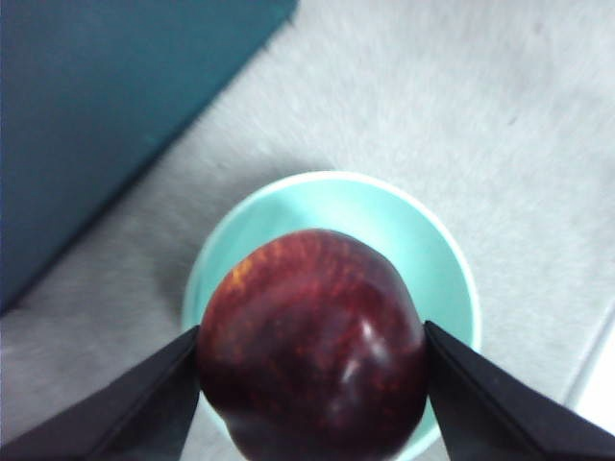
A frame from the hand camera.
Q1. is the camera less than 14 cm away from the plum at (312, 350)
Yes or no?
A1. yes

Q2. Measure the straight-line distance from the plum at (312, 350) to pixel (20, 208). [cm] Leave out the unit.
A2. 20.3

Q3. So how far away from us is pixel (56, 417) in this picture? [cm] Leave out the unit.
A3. 7.8

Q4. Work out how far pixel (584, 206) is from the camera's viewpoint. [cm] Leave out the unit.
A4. 26.6

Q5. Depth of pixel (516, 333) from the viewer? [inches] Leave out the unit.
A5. 9.6

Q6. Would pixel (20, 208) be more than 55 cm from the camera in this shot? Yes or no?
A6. no

